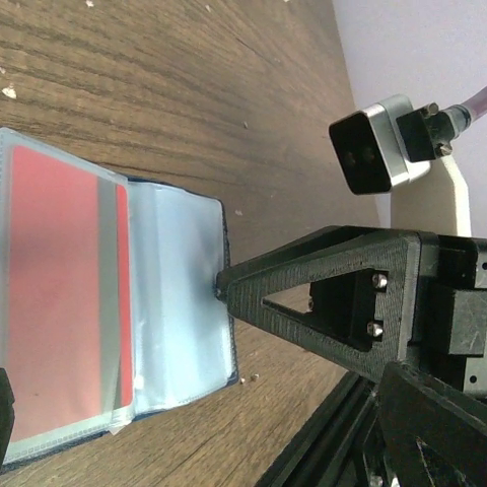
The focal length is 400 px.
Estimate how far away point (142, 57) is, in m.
0.209
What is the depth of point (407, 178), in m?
0.184
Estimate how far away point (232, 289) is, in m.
0.176
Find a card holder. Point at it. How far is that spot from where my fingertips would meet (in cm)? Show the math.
Where the fingertips would meet: at (195, 391), depth ≈ 9.5 cm
Card holder: at (109, 330), depth ≈ 14.3 cm
Forward = object depth − fingertip depth = 14.3 − 9.5 = 4.8 cm
Right of the fingertips ≈ -3.1 cm
Down from the fingertips ≈ -0.5 cm
Total distance = √(forward² + right² + down²) = √(4.8² + (-3.1)² + (-0.5)²) = 5.7 cm
